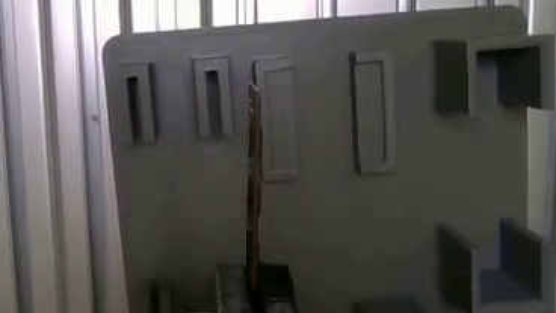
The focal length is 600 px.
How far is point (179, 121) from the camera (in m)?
0.292
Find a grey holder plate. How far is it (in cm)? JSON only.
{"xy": [393, 114], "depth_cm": 28.6}
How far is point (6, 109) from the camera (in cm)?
30.0
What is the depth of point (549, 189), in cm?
30.7
